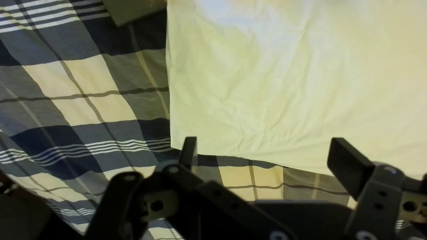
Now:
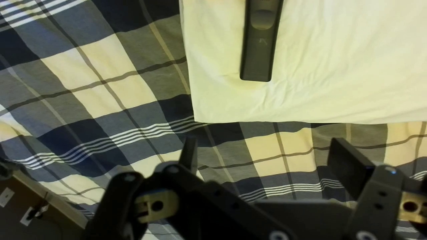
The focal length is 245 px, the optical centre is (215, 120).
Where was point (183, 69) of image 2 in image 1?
[166, 97]
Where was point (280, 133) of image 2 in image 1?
[253, 166]
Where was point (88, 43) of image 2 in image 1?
[72, 59]
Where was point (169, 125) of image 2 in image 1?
[146, 143]
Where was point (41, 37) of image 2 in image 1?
[24, 46]
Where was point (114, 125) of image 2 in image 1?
[91, 134]
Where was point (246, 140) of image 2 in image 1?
[220, 167]
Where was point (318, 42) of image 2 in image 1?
[294, 104]
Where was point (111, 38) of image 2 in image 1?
[97, 58]
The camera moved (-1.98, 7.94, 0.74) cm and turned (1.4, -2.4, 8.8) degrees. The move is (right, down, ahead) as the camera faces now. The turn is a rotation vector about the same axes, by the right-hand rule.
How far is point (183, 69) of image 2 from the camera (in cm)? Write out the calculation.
Same point in image 1: (166, 97)
Lens distortion: small
With the camera's turn undone = (166, 97) rotated by (-1.4, 2.4, -8.8) degrees = (174, 110)
Shift in y = 110 - 69 = 41 px
Pixels from centre = 110 - 120 = -10 px
Depth = (focal length · move down - pixels from centre · move ahead) / shift = (245 · 7.94 - (-10) · 0.74) / 41 = (1945.3 - (-7.4)) / 41 = 1952.7 / 41 = 47.6 cm
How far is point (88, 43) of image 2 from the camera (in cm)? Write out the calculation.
Same point in image 1: (72, 59)
Lens distortion: small
With the camera's turn undone = (72, 59) rotated by (-1.4, 2.4, -8.8) degrees = (79, 88)
Shift in y = 88 - 43 = 45 px
Pixels from centre = 88 - 120 = -32 px
Depth = (focal length · move down - pixels from centre · move ahead) / shift = (245 · 7.94 - (-32) · 0.74) / 45 = (1945.3 - (-23.68)) / 45 = 1968.98 / 45 = 43.8 cm
